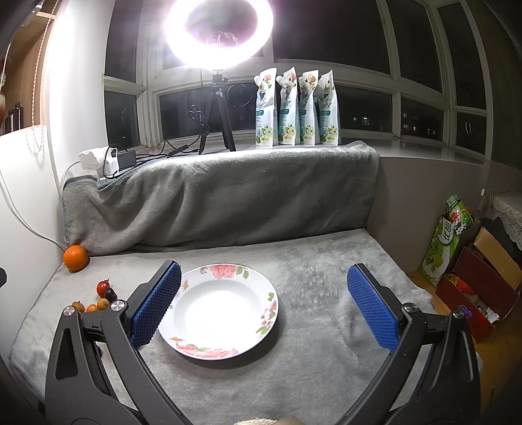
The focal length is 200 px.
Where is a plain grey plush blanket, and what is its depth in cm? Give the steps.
Position in the image: (260, 195)
Opposite edges: (218, 153), (226, 246)
Apparent size = sqrt((226 - 218)^2 + (246 - 153)^2) = 93 px
Real size ≈ 20.1 cm
Depth = focal length * real size / apparent size = 200 * 20.1 / 93 = 43.2 cm
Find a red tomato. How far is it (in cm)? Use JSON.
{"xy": [104, 285], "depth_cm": 27.8}
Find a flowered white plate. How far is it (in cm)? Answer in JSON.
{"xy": [223, 309], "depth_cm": 27.6}
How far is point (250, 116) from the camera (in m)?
1.085
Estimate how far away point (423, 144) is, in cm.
115.6
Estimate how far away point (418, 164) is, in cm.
41.6
